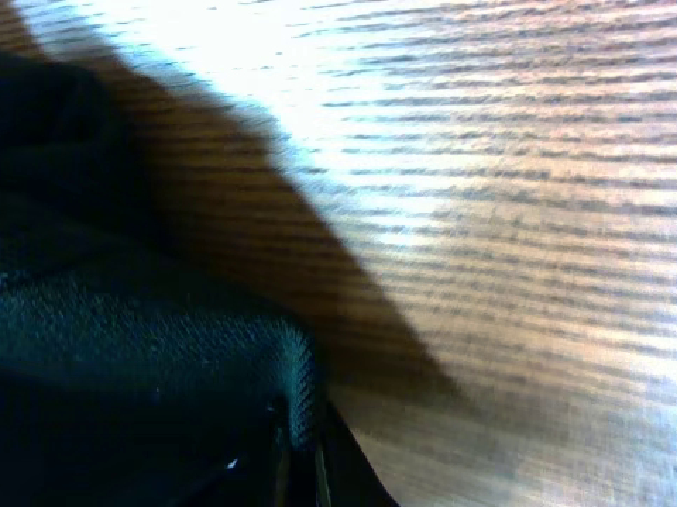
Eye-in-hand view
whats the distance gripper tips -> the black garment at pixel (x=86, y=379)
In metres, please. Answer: About 0.045 m from the black garment at pixel (x=86, y=379).
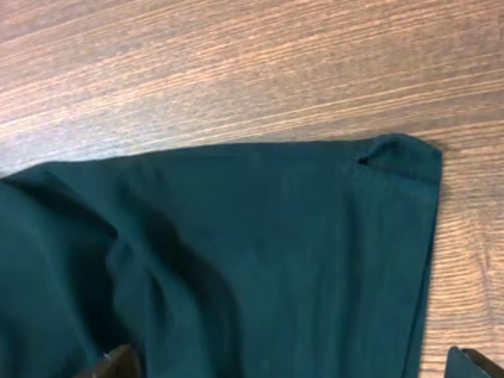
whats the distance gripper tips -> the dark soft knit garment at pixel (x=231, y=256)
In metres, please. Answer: About 0.168 m from the dark soft knit garment at pixel (x=231, y=256).
